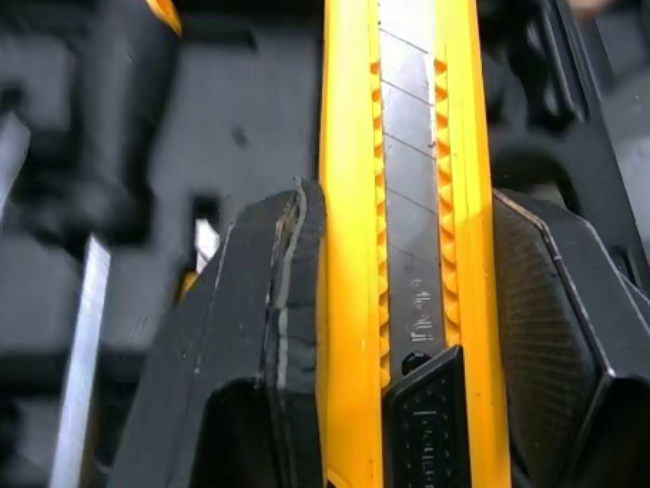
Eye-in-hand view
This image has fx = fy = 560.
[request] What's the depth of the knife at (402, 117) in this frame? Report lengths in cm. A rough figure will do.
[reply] 10 cm
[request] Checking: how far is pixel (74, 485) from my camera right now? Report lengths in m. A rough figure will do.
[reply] 0.12 m
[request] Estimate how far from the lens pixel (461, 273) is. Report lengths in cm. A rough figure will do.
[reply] 8 cm
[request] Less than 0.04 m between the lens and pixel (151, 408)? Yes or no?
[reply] no
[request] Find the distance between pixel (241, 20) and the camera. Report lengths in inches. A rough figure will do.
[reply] 7 in
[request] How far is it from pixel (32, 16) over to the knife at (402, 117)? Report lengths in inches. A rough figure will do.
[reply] 5 in
